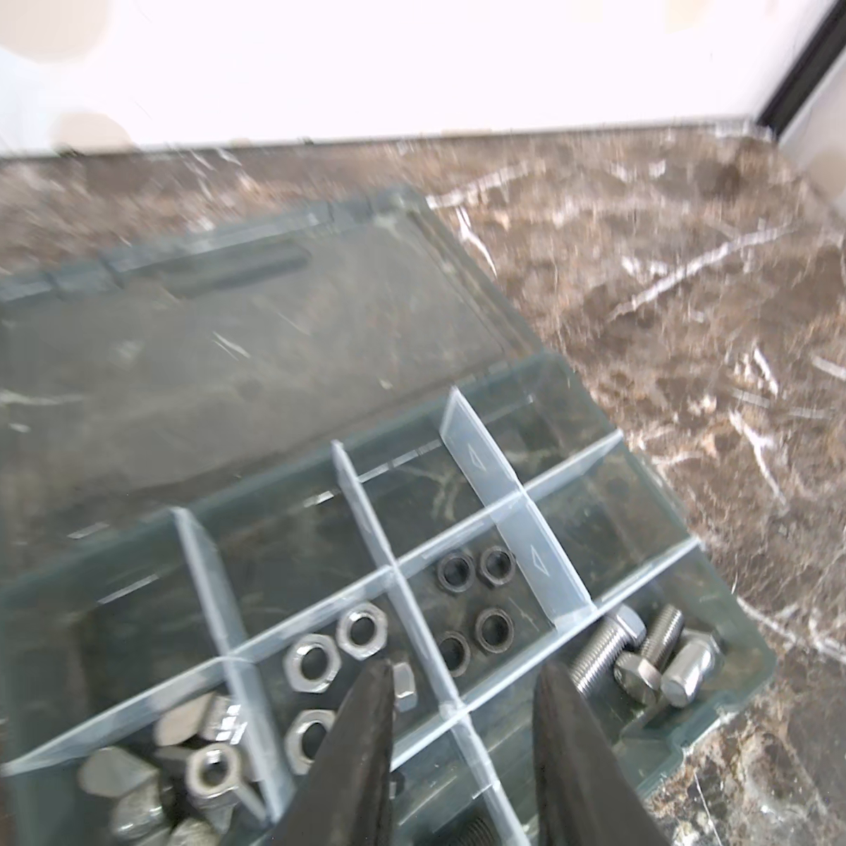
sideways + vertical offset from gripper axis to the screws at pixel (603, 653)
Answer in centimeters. The in-plane displacement from the gripper axis to the screws at pixel (603, 653) amounts to 8 centimeters to the right and 13 centimeters down.
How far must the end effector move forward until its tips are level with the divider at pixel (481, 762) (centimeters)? The divider at pixel (481, 762) is 5 centimeters ahead.
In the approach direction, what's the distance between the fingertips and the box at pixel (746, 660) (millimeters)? About 103 millimeters.
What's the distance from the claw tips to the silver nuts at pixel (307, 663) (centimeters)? 17 centimeters in a straight line.
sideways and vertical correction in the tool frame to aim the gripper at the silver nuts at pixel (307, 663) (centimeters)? To center the silver nuts at pixel (307, 663) on the tool axis, the gripper moves 7 centimeters to the left and 12 centimeters down.
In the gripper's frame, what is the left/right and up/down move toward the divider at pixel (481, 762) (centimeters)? To line the gripper up with the divider at pixel (481, 762) in its own frame, it should move 1 centimeter to the right and 11 centimeters down.
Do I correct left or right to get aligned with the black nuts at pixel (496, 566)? Right!
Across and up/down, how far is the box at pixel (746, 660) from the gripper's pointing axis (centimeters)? The sideways and vertical offset from the gripper's axis to the box at pixel (746, 660) is 15 centimeters to the right and 12 centimeters down.
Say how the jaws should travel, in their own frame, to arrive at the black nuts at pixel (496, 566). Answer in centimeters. Measured from the fingertips in the gripper frame, the black nuts at pixel (496, 566) lies 2 centimeters to the right, 11 centimeters down and 15 centimeters forward.
